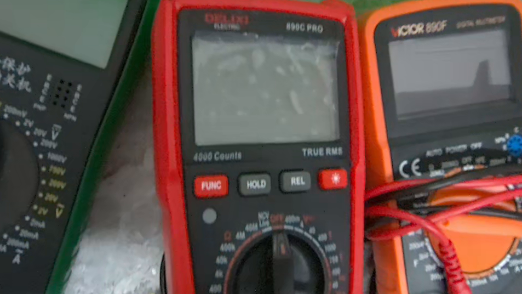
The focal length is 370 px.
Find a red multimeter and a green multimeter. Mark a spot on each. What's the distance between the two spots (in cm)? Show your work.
Red multimeter: at (258, 81), depth ≈ 13.2 cm
Green multimeter: at (17, 42), depth ≈ 13.6 cm
Offset across the image ≈ 9.1 cm
Depth offset = 13.6 − 13.2 = 0.4 cm
Distance = √(offset across the image² + depth offset²) = √(9.1² + 0.4²) = 9.1 cm
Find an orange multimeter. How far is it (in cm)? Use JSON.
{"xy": [452, 111], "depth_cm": 16.0}
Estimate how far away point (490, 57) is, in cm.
16.1
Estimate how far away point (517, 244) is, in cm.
16.2
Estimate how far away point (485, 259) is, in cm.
16.0
